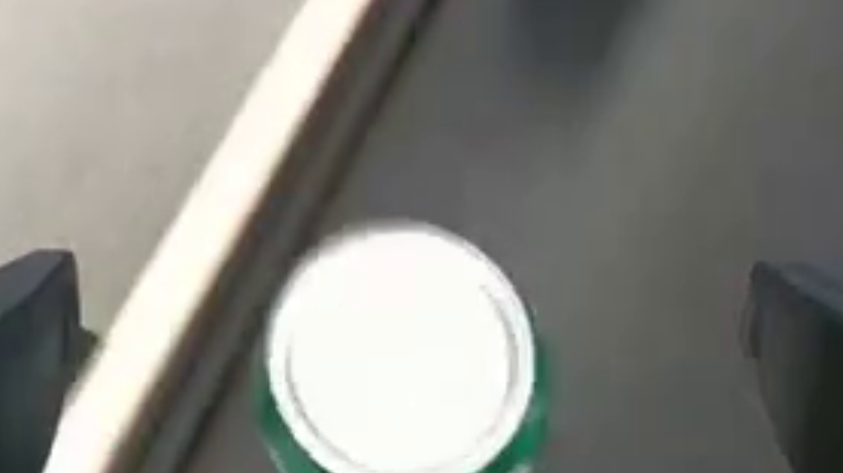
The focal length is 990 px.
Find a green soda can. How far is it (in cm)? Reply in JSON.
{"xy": [401, 383], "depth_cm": 19.8}
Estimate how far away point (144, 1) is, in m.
1.339
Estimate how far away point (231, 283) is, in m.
0.327
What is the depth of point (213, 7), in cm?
132.4
